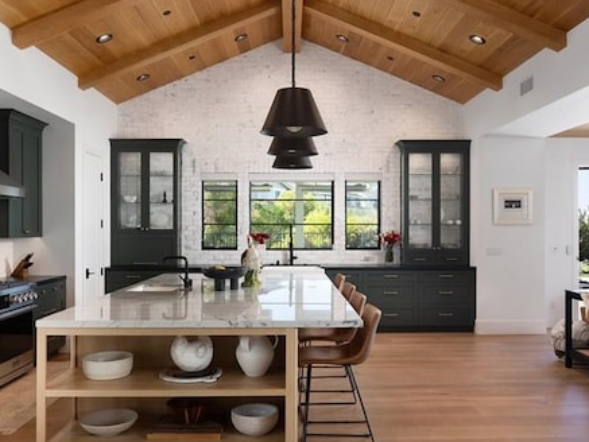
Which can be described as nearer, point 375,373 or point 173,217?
point 375,373

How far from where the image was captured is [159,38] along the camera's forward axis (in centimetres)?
694

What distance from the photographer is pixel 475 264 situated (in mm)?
8103

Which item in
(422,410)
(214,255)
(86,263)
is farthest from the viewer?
(214,255)

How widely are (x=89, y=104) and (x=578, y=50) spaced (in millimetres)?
5215

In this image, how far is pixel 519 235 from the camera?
8.01m

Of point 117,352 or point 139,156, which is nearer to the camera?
point 117,352

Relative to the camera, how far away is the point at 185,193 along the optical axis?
28.1ft

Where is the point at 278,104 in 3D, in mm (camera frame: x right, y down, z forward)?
(-109, -783, 4162)

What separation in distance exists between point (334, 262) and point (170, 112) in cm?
307

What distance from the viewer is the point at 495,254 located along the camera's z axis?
8.01 metres

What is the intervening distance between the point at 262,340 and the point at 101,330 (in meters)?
0.87

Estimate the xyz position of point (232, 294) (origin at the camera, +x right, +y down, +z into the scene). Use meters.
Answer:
(-0.43, 0.51, 4.31)

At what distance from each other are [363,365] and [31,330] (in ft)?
10.4

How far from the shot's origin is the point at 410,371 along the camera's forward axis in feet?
19.1

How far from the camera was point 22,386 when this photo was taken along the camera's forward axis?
5271 millimetres

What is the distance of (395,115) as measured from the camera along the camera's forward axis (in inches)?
338

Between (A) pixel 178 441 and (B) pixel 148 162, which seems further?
(B) pixel 148 162

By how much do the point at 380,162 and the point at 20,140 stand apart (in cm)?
461

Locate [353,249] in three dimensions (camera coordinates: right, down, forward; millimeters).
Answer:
(833, 407, 8676)

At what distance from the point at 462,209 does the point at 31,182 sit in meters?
5.31

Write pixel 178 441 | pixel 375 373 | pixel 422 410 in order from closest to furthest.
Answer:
pixel 178 441 < pixel 422 410 < pixel 375 373

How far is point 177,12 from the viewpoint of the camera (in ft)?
21.2
